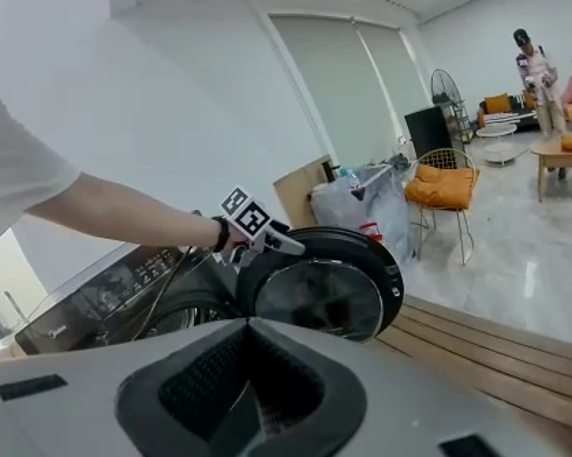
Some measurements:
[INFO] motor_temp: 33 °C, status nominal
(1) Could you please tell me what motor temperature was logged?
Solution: The logged motor temperature was 33 °C.
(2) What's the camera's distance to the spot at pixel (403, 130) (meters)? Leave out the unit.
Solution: 2.97
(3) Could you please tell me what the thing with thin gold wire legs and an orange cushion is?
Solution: A wire chair
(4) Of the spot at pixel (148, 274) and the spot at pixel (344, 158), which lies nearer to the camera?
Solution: spot at pixel (148, 274)
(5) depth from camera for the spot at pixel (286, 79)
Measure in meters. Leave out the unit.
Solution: 1.49
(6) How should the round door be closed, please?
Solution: Swing it gently by its rim
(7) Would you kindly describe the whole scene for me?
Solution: An arm reaches in from the left, with a marked white device in hand, towards the open round door of a dark front-loading machine. Behind it is a bright room with a shiny pale floor, a cushioned chair, a clear plastic bag and a large fan. A person in a dark cap stands in the background near some low tables.
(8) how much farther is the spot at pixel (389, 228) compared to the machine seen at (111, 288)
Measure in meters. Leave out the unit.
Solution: 1.05
